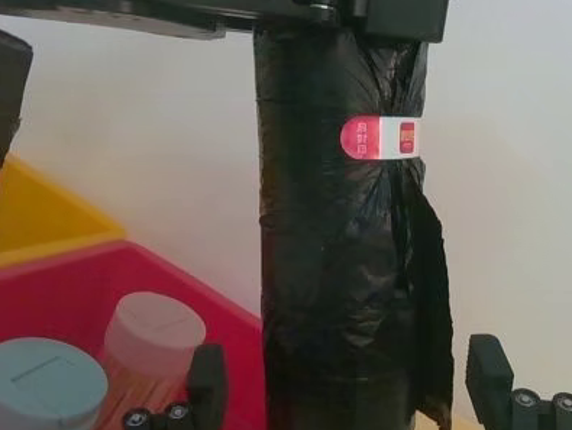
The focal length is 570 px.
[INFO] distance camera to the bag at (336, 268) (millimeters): 132
